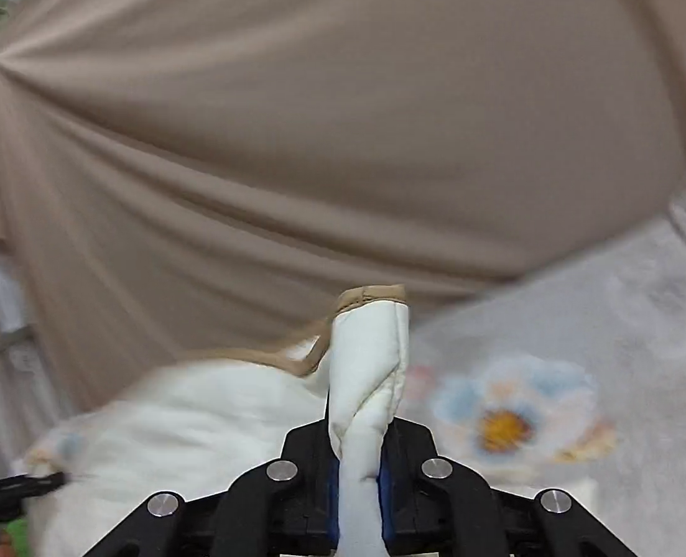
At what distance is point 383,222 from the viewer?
0.51 m

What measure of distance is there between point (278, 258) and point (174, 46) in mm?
362

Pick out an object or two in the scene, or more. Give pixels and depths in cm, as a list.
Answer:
- curtain [331,87]: 43.5 cm

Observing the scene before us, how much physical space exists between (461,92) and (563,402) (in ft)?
1.19

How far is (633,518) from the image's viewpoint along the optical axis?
0.17 m

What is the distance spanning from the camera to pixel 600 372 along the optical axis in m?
0.30

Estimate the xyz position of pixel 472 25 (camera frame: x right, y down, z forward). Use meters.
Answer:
(0.151, -0.307, 0.373)

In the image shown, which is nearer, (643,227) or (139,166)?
(643,227)

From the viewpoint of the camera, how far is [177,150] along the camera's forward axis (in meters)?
0.53

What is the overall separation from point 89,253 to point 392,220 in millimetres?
619

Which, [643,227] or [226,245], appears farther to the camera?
[226,245]

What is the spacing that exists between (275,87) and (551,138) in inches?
14.00

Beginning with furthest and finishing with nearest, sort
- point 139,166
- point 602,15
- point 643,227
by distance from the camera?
1. point 139,166
2. point 643,227
3. point 602,15

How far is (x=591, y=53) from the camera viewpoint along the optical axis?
1.157 feet

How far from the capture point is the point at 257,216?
1.777ft

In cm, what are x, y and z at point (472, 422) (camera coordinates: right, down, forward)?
(12.7, 14.0, 34.5)

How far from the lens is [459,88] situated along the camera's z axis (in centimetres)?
41.0

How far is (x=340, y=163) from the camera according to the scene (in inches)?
18.92
